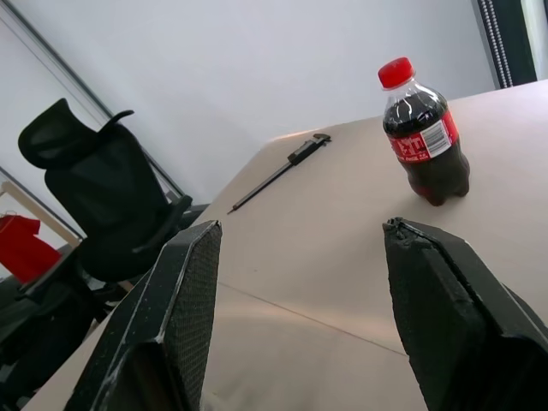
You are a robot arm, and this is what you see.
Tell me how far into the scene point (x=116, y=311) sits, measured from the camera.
6.2 centimetres
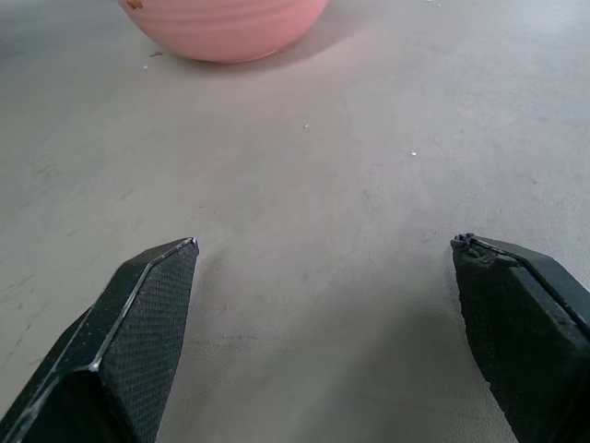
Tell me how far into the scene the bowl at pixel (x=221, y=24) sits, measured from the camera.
17.2 centimetres
